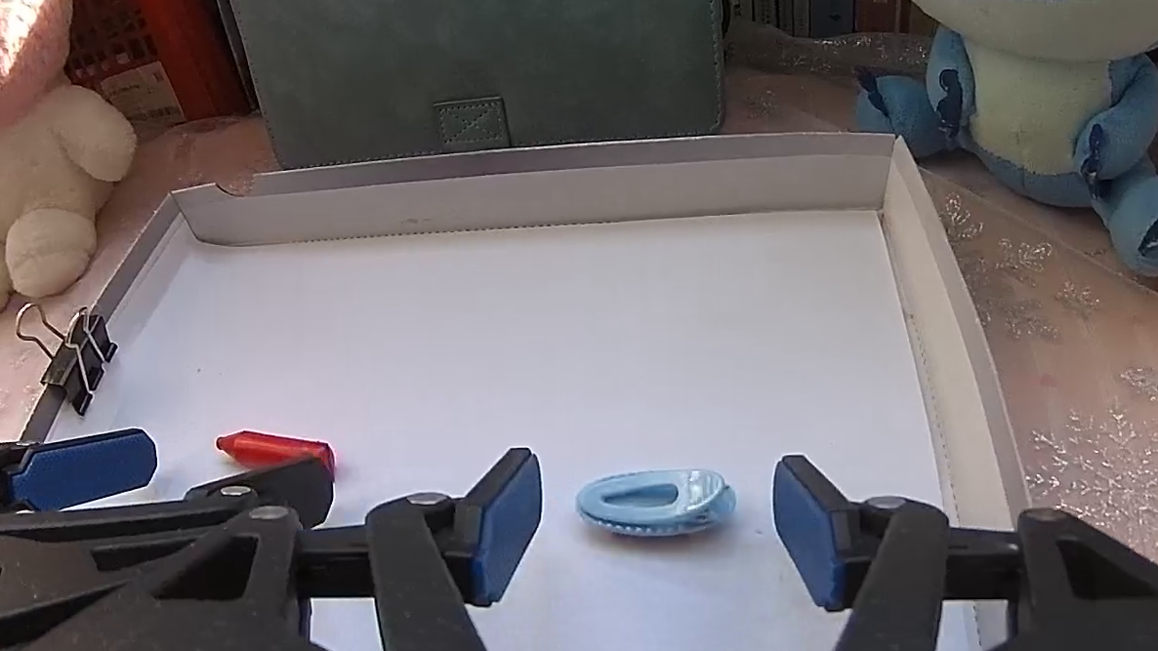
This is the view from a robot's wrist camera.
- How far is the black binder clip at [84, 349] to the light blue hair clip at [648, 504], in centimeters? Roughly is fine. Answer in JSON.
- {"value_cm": 21}
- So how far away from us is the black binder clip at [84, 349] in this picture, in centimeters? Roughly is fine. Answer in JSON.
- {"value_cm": 20}
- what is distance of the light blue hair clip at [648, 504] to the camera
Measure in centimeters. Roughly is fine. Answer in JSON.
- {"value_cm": 18}
